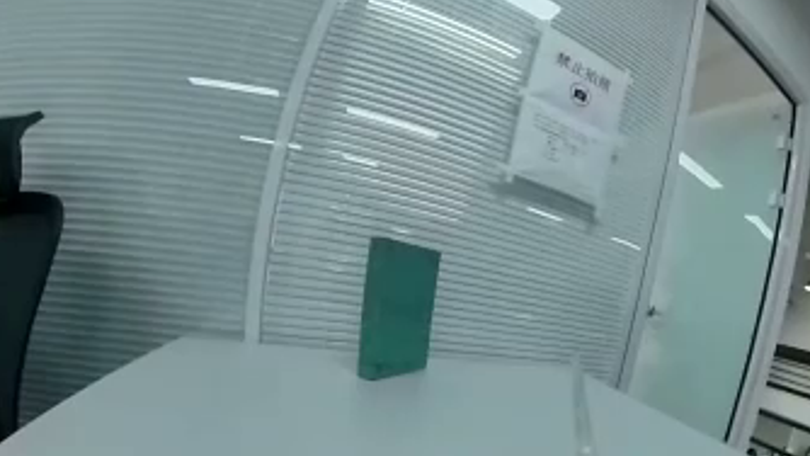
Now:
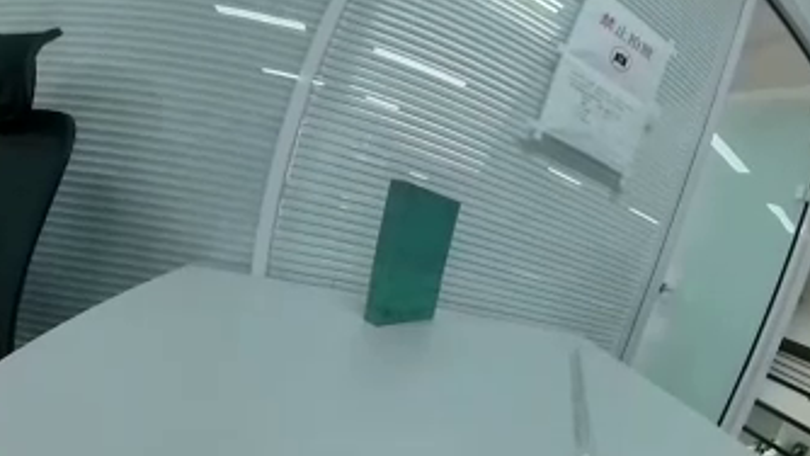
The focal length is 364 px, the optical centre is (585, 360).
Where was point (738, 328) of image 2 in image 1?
[731, 341]
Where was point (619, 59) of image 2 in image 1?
[579, 95]
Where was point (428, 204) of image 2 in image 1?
[407, 256]
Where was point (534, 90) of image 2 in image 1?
[501, 136]
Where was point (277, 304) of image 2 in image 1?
[272, 367]
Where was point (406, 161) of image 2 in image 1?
[385, 217]
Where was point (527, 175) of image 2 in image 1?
[503, 218]
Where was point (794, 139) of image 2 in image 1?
[760, 148]
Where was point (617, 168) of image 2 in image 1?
[589, 201]
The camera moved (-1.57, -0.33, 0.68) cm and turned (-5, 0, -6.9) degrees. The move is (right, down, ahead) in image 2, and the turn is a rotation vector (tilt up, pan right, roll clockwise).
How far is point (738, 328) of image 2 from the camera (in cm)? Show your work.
Same point in image 1: (731, 341)
Lens distortion: small
Without the rotation = (731, 341) rotated by (5, 0, 6.9) degrees = (735, 327)
Parallax in x = 735 - 738 = -3 px, too small to triangulate
Estimated depth ≈ 180.9 cm
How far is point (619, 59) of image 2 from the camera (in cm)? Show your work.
Same point in image 1: (579, 95)
Lens distortion: too large to triangulate
Estimated depth ≈ 86.2 cm
